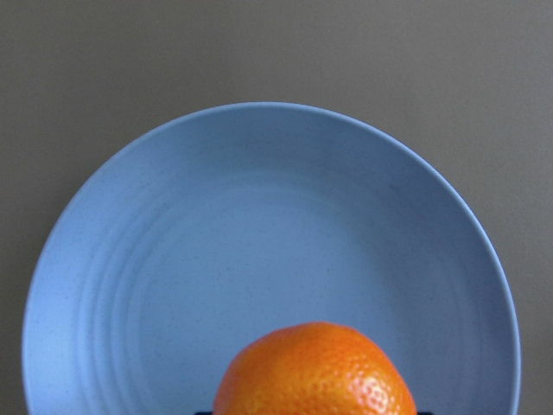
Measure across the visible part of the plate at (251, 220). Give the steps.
Physical span ≈ 21.4 cm
Opposite edges: (40, 258), (497, 258)
Span in pixels = 497 − 40 = 457 px
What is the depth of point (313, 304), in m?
0.207
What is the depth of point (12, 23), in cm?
24.1
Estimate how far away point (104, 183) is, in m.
0.193
